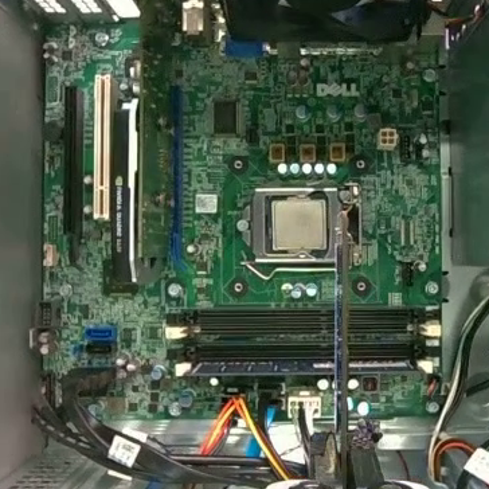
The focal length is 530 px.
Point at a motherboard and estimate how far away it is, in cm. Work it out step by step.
Location: (210, 161)
Opposite edges: (45, 190), (439, 208)
Size in the image = √((439 − 45)² + (208 − 190)²) = 394 px
Real size ≈ 24.3 cm
Distance from the camera = focal length × real size ÷ size in the image = 530 × 24.3 ÷ 394 = 32.7 cm
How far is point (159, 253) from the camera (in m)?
0.29
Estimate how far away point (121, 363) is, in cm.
31.1
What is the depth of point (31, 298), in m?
0.32
